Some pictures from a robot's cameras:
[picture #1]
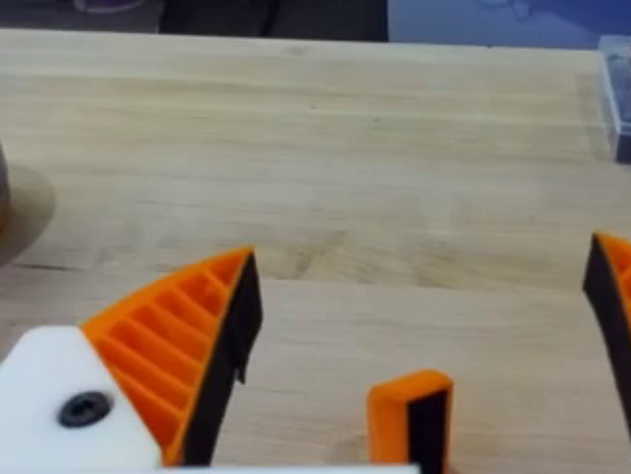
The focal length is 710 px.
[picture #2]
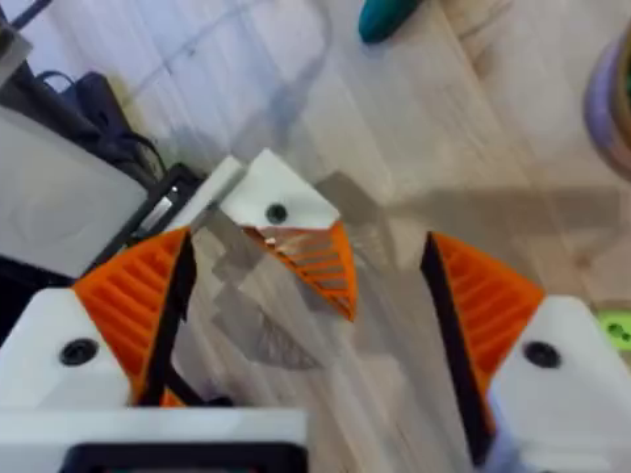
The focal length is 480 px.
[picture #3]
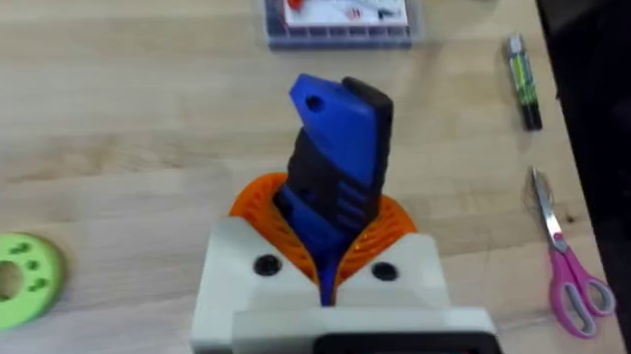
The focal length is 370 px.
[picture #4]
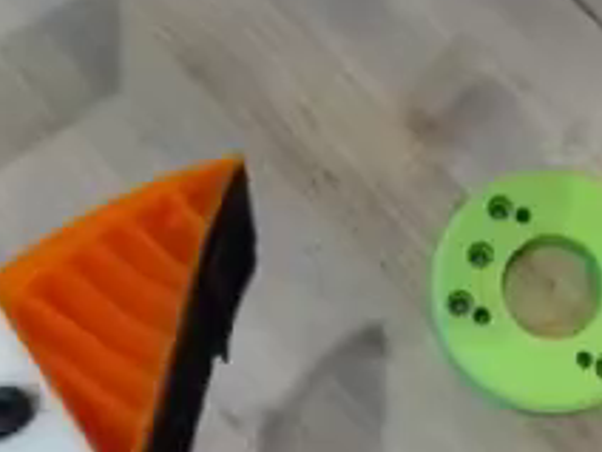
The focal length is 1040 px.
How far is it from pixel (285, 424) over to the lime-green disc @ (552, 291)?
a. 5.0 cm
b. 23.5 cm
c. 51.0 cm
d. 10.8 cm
d. 10.8 cm

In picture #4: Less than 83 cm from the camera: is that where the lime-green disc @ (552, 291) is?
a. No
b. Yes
b. Yes

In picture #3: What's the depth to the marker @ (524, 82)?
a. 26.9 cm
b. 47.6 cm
b. 47.6 cm

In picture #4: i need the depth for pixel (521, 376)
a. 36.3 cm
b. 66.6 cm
a. 36.3 cm

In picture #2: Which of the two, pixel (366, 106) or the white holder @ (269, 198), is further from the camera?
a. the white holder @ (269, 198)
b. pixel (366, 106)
b. pixel (366, 106)

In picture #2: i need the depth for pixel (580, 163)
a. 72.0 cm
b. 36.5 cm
b. 36.5 cm

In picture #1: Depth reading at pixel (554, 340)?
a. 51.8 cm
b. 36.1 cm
b. 36.1 cm

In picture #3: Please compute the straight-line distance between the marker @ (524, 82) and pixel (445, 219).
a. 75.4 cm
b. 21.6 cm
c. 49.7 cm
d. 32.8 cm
b. 21.6 cm

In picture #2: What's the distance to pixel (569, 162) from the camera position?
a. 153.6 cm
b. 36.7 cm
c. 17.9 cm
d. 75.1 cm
b. 36.7 cm

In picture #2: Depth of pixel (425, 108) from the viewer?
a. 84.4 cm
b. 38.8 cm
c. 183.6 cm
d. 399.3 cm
b. 38.8 cm

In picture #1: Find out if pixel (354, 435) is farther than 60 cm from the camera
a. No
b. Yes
a. No

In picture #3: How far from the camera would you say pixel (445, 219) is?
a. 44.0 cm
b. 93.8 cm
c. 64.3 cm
a. 44.0 cm

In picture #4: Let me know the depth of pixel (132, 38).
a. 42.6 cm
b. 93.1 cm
a. 42.6 cm

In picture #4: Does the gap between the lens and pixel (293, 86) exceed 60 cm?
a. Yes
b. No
b. No

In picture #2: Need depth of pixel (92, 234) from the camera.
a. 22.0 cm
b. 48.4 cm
a. 22.0 cm

